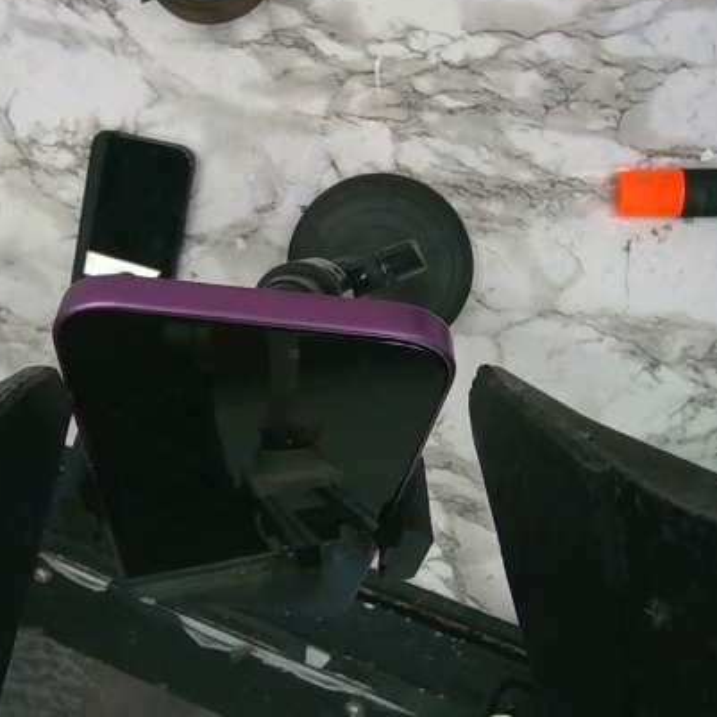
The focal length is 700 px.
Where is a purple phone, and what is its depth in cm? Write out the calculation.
Pixel: (256, 422)
Endpoints: (80, 429), (414, 463)
Size in pixels = √((414 - 80)² + (463 - 429)²) = 336 px
True size ≈ 6.8 cm
Depth = focal length · true size / size in pixels = 700 · 6.8 / 336 = 14.2 cm
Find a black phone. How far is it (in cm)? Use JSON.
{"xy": [136, 197], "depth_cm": 45.3}
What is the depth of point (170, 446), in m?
0.14
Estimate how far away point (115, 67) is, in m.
0.46
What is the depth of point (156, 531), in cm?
17.1
